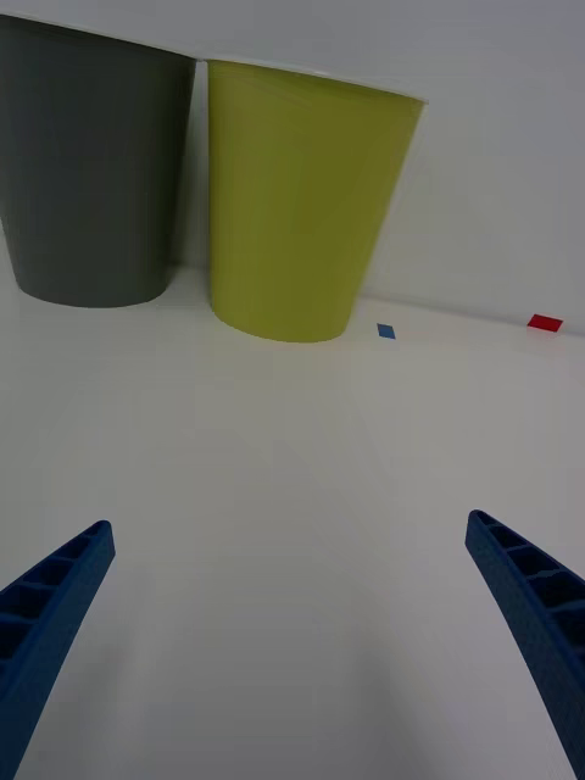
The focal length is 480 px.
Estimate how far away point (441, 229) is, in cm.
60.4
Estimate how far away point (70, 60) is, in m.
0.352
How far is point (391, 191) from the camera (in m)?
0.452
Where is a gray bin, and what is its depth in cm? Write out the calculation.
Pixel: (90, 155)
Endpoints: (63, 302), (98, 35)
Size in the image = sqrt((98 - 63)**2 + (302 - 35)**2) = 269 px
True size ~ 22.9 cm
Depth = focal length * true size / size in the image = 480 * 22.9 / 269 = 40.9 cm
